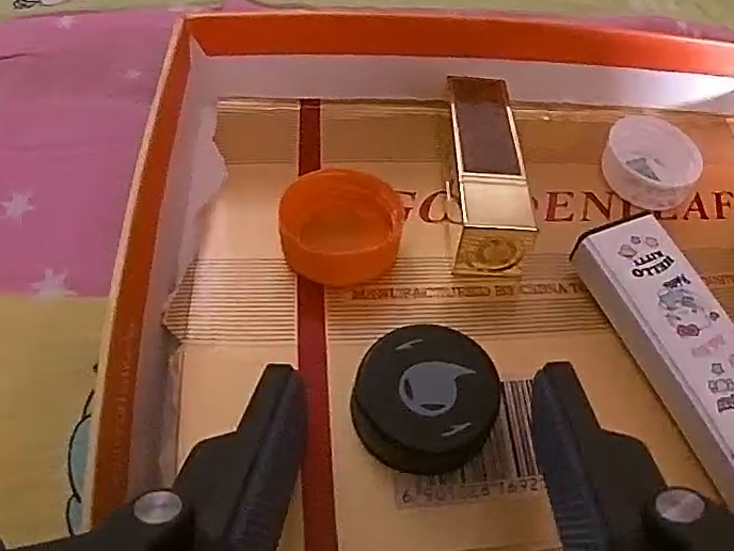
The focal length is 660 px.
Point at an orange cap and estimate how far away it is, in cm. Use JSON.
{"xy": [337, 219], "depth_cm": 15.8}
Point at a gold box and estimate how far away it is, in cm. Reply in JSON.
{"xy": [485, 171], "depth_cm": 16.1}
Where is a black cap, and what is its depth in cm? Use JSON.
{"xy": [427, 392], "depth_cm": 12.3}
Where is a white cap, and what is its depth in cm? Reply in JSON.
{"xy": [652, 161], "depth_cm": 18.5}
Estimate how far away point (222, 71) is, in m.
0.184
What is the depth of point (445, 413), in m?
0.121
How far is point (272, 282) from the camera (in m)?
0.151
